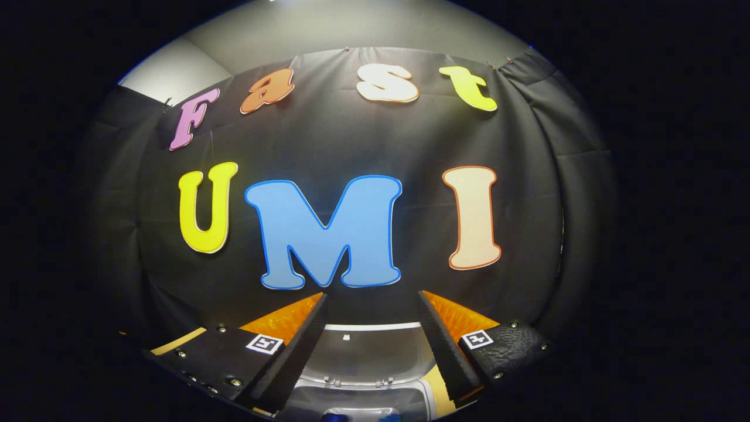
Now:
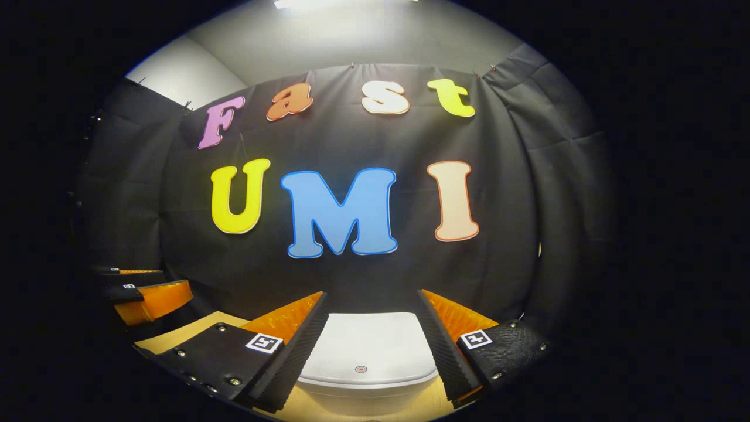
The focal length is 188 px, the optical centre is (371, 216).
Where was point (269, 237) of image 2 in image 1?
[241, 261]
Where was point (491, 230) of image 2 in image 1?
[513, 252]
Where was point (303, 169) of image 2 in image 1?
[275, 178]
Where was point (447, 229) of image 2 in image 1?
[464, 255]
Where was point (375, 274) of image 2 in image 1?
[370, 312]
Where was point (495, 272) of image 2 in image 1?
[512, 299]
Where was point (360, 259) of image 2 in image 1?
[354, 292]
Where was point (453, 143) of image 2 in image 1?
[473, 143]
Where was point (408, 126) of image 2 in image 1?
[417, 118]
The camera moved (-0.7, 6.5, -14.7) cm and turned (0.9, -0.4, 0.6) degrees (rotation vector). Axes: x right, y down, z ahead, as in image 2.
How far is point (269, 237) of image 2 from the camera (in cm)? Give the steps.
Same point in image 1: (241, 261)
Lens distortion: too large to triangulate
Depth ~ 51.7 cm
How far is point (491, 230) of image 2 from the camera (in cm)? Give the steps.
Same point in image 1: (513, 252)
Lens distortion: too large to triangulate
Depth ~ 54.5 cm
